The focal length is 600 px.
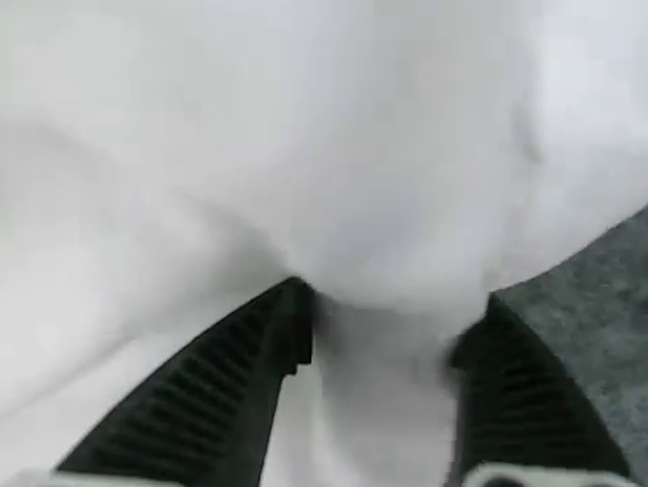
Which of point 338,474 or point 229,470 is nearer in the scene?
point 229,470

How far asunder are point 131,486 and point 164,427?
0.046 ft

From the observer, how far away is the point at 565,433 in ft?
0.287

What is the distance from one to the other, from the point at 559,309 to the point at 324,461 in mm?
75

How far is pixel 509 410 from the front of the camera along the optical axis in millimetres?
93

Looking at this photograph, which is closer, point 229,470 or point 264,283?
point 229,470

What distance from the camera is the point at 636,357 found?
0.125 m

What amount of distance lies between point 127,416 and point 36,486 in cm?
1.7

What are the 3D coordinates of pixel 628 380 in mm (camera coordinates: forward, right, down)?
(130, 66, 30)

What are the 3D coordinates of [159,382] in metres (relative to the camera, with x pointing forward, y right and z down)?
(0.101, -0.027, 0.023)

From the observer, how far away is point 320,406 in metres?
0.150

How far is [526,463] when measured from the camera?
0.273 feet

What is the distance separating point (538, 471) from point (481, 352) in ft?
0.094

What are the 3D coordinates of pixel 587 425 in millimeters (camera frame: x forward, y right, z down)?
(88, 39, 27)

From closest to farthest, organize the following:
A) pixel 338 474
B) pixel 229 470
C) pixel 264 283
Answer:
pixel 229 470 → pixel 264 283 → pixel 338 474

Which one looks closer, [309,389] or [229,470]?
[229,470]

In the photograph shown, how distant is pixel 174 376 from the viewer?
0.336 ft

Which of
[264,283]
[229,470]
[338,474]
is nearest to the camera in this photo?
[229,470]

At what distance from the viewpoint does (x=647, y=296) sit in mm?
115

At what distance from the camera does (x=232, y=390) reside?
0.101 meters

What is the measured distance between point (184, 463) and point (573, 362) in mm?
85

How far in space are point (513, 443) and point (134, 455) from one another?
54 mm

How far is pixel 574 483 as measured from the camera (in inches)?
3.01
